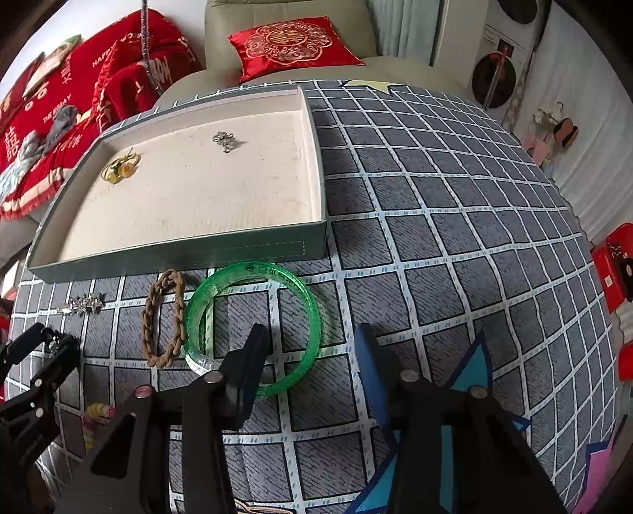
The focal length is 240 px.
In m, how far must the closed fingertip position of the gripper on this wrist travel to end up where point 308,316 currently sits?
0.012

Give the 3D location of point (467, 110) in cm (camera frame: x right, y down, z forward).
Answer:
(27.8, -28.2, 29.0)

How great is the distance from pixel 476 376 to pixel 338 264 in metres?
0.113

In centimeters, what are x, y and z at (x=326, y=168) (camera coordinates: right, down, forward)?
(1.4, -8.4, 19.0)

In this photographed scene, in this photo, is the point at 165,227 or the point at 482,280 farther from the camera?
the point at 165,227

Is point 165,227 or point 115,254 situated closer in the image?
point 115,254

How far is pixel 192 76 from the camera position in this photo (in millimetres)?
534

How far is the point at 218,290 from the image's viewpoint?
0.139m

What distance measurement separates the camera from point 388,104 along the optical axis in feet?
0.863

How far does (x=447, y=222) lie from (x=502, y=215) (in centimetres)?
7.5

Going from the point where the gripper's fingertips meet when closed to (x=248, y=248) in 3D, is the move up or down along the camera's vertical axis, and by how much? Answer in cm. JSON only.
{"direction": "up", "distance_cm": 4.8}

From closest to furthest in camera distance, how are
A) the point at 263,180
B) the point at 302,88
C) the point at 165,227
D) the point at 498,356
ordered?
the point at 498,356 → the point at 165,227 → the point at 263,180 → the point at 302,88

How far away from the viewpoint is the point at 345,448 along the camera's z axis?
0.099 meters

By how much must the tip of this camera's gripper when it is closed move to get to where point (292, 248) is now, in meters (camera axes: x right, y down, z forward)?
(-0.011, -0.048, 0.006)

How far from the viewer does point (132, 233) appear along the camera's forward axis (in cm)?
15.9

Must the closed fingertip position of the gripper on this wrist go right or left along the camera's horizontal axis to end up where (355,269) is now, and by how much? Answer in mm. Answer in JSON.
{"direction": "right", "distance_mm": 27}

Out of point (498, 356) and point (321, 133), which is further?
point (321, 133)

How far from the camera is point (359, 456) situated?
9.6 centimetres

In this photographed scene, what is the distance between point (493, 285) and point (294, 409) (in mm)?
156

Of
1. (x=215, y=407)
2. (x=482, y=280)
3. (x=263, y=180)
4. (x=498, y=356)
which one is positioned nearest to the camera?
(x=215, y=407)

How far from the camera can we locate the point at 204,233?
0.517 feet

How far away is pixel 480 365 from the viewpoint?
11.4 cm

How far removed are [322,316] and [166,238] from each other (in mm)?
125

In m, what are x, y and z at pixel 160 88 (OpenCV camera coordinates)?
(-0.511, -0.619, 0.533)

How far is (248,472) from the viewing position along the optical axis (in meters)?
0.091

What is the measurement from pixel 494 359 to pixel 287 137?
25.4cm

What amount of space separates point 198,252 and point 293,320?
6.6cm
